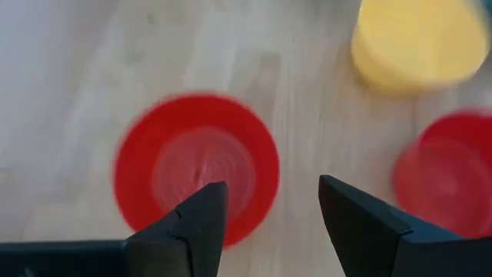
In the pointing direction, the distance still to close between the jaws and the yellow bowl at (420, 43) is 8 in.
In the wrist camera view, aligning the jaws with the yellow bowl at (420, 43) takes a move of 7 in right and 3 in up.
